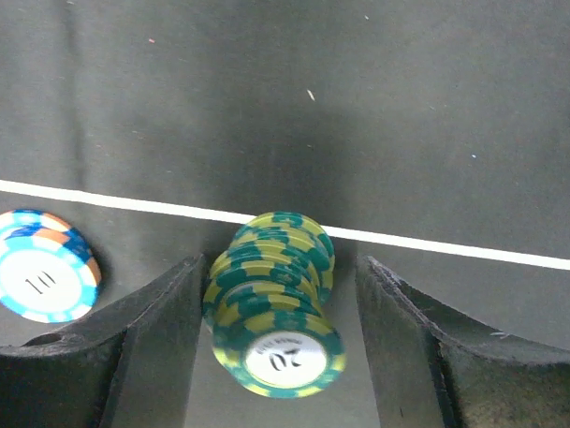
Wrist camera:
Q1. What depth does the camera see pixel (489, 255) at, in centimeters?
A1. 15.8

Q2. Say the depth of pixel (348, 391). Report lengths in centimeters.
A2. 19.5

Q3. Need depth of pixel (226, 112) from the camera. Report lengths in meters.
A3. 0.130

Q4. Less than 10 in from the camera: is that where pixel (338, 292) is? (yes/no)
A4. yes

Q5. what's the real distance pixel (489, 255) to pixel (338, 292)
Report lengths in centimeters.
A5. 6.1

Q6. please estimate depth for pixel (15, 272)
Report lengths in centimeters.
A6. 14.6

